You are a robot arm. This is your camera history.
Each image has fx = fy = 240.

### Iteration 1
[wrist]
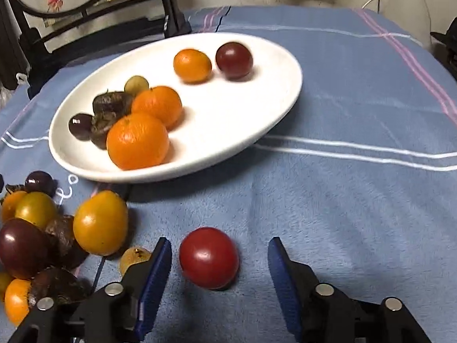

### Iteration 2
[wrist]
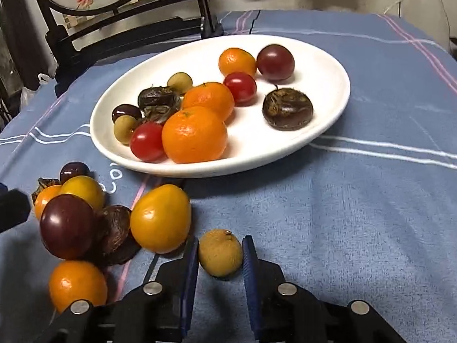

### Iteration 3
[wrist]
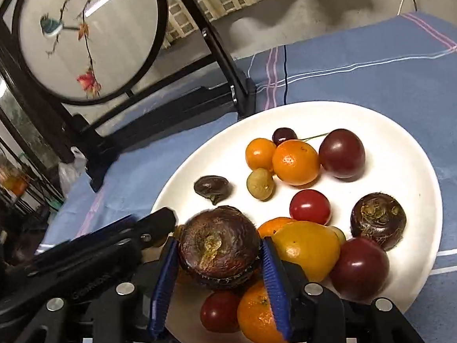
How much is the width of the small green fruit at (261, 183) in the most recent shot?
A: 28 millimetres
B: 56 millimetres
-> A
